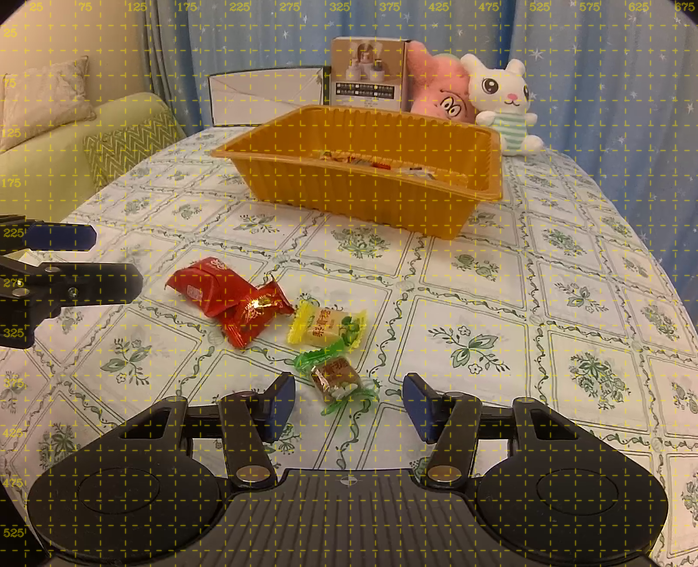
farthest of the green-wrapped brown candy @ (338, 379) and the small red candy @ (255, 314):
the small red candy
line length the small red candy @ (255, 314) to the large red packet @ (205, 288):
0.043 m
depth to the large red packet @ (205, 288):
0.202 m
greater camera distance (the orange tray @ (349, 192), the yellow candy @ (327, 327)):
the orange tray
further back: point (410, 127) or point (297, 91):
point (297, 91)
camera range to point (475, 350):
0.191 m
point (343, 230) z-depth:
0.289 m
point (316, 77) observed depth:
0.489 m
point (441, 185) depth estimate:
0.222 m
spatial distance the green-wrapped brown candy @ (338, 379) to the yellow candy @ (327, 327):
0.038 m
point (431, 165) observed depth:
0.392 m
